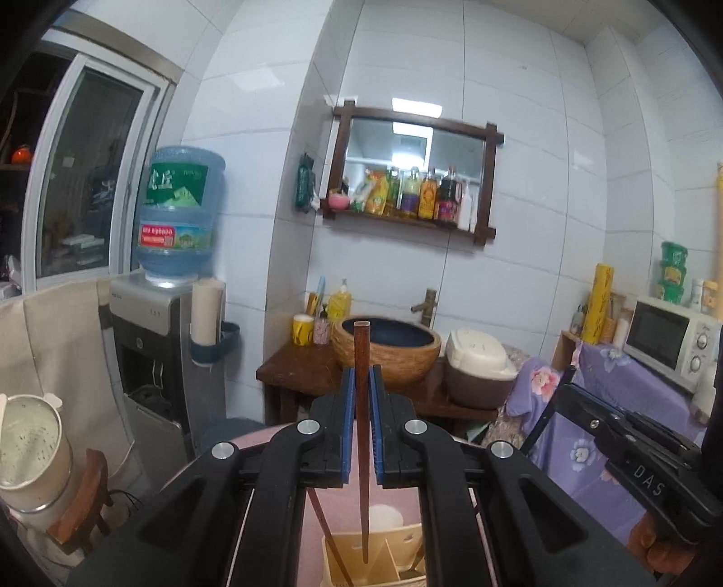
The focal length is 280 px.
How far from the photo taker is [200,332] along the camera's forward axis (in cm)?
65.9

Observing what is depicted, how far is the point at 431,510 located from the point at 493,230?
1207mm

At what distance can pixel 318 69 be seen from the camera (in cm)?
75.9

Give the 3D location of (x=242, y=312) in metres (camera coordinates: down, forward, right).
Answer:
(0.033, 0.872, -0.403)

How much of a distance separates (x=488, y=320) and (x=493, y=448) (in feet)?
4.071

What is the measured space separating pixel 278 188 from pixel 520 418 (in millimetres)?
1064

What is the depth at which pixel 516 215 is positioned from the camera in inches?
42.34

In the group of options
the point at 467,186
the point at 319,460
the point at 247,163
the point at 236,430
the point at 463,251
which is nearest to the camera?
the point at 319,460

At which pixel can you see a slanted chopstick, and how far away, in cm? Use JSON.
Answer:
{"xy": [327, 536], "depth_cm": 19.8}

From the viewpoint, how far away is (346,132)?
1070 millimetres

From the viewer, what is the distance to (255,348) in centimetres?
89.3

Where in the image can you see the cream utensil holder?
(384, 566)

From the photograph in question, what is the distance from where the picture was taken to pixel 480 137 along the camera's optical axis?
998 mm

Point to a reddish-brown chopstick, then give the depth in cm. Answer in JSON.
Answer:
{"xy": [362, 433], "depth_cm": 12.1}

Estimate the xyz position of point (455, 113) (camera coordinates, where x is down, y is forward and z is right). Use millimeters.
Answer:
(-884, 1015, 435)

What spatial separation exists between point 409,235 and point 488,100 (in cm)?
82.2

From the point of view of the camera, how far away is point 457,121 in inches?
38.96

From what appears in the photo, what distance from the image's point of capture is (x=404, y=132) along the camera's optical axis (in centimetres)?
107.0

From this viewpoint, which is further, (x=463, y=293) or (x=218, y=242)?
(x=463, y=293)
